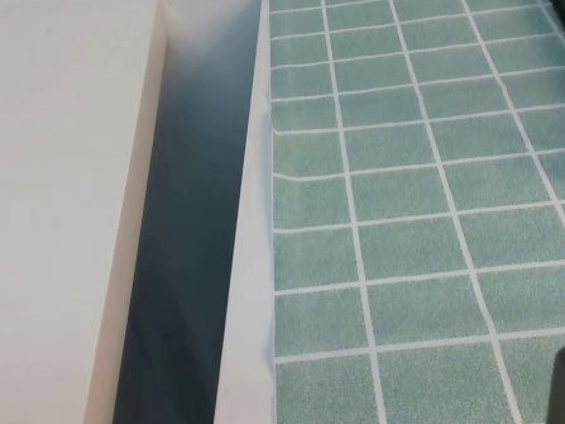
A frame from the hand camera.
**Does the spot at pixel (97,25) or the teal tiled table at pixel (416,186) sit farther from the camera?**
the spot at pixel (97,25)

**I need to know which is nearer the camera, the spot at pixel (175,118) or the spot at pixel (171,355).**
the spot at pixel (175,118)

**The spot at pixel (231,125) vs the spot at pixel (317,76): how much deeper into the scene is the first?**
roughly 18.0 cm

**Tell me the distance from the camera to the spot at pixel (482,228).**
roughly 37.6 cm

